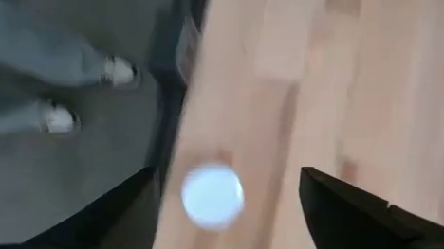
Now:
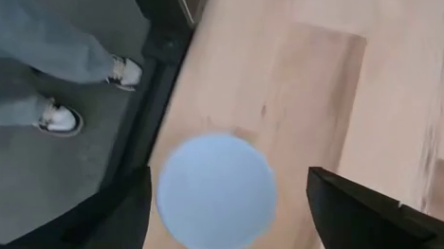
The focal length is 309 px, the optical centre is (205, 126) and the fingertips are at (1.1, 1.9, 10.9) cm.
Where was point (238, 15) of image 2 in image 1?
[219, 70]
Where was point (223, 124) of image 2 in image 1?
[212, 145]
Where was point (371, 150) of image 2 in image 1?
[303, 158]
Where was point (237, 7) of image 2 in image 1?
[218, 64]
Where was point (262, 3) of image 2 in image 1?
[234, 61]
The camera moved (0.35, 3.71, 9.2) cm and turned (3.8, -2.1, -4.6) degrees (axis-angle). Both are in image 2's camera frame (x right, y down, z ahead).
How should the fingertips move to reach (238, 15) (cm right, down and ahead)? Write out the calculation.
In image 1: (219, 70)
Lens distortion: small
Without the rotation = (219, 70) rotated by (-3.8, 2.1, 4.6) degrees = (234, 93)
Parallax in y = 93 − 15 = 78 px
Pixels from centre = 93 − 126 = -33 px
Depth = (focal length × move down − pixels from centre × move ahead) ÷ parallax = (309 × 3.71 − (-33) × 9.2) ÷ 78 = (1146.39 − (-303.6)) ÷ 78 = 1449.99 ÷ 78 = 18.6 cm
Right of the camera = (x − centre x) × depth ÷ focal length = (238 − 205) × 18.6 ÷ 309 = 2.0 cm
Down from the camera = (y − centre y) × depth ÷ focal length = (15 − 126) × 18.6 ÷ 309 = -6.7 cm
Offset = (right, down, depth) − fingertips = (2.0, -6.7, 18.6) − (1.1, 1.9, 10.9) = (0.9, -8.6, 7.7) cm
Between the fingers? no
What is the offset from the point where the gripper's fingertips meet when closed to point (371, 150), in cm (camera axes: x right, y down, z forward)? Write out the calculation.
In image 1: (303, 158)
Lens distortion: small
Without the rotation = (303, 158) rotated by (-3.8, 2.1, 4.6) degrees = (313, 188)
Parallax in x = 313 − 371 = -58 px
Pixels from centre = 313 − 205 = 108 px
Depth = (focal length × move right − pixels from centre × move ahead) ÷ parallax = (309 × 0.35 − 108 × 9.2) ÷ (-58) = (108.15 − 993.6) ÷ (-58) = -885.45 ÷ (-58) = 15.3 cm
Right of the camera = (x − centre x) × depth ÷ focal length = (371 − 205) × 15.3 ÷ 309 = 8.2 cm
Down from the camera = (y − centre y) × depth ÷ focal length = (150 − 126) × 15.3 ÷ 309 = 1.2 cm
Offset = (right, down, depth) − fingertips = (8.2, 1.2, 15.3) − (1.1, 1.9, 10.9) = (7.1, -0.7, 4.4) cm
Between the fingers? no
